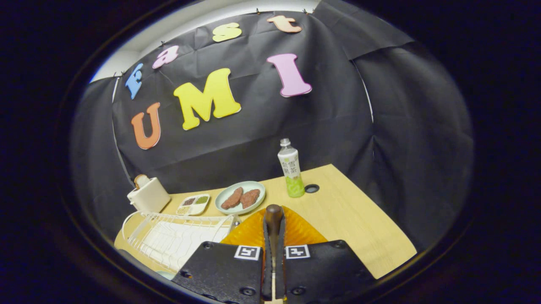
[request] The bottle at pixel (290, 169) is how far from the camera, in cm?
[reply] 39.9
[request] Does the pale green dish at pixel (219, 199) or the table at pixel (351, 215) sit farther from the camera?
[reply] pale green dish
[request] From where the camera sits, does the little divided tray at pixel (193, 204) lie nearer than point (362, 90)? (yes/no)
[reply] Yes
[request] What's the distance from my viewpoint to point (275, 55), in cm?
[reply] 54.7
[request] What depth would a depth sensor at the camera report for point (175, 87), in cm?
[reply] 52.7
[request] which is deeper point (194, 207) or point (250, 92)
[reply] point (250, 92)
